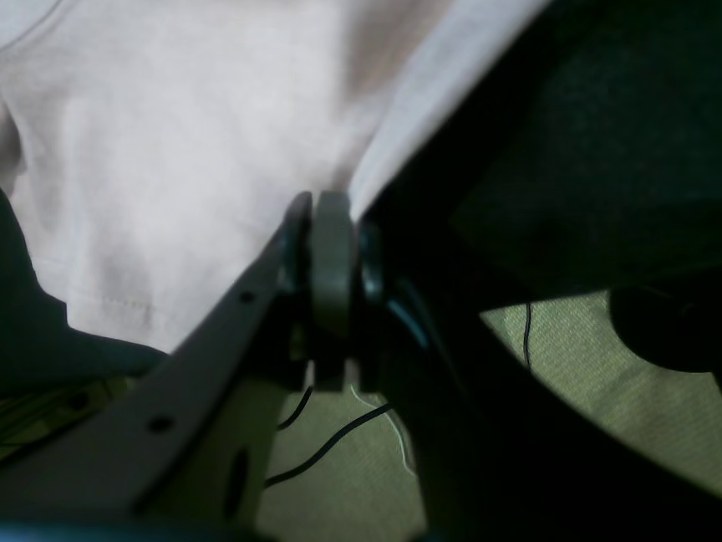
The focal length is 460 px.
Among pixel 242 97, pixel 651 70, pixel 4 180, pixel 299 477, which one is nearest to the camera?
pixel 651 70

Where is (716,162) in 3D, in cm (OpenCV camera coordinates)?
(6.3, -1.9, 8.3)

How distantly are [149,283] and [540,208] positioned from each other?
12.8 cm

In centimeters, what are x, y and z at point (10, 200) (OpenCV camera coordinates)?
(-13.8, -2.8, 17.3)

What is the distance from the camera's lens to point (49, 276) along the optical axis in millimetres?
177

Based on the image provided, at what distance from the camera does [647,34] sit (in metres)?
0.082

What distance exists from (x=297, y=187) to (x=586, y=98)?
7.1 cm

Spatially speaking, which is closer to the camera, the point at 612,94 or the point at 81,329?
the point at 612,94

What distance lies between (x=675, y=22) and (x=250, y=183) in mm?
101

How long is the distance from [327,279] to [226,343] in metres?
0.026

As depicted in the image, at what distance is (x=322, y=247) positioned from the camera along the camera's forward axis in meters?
0.095

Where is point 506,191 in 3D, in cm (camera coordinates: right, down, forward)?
(3.1, -1.7, 9.9)

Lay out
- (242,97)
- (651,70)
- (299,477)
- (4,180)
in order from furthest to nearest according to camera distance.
(299,477) > (4,180) > (242,97) > (651,70)

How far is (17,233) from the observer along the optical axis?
0.603ft

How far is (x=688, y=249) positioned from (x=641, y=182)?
0.053ft

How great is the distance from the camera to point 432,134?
0.098m

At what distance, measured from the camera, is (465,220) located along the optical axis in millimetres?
104

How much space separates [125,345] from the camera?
7.01 inches

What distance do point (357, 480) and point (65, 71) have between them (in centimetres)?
124.6

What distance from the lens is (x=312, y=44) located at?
10.5cm

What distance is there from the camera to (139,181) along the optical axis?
0.478 feet

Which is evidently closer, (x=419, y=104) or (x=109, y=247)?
(x=419, y=104)

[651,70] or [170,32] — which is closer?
[651,70]
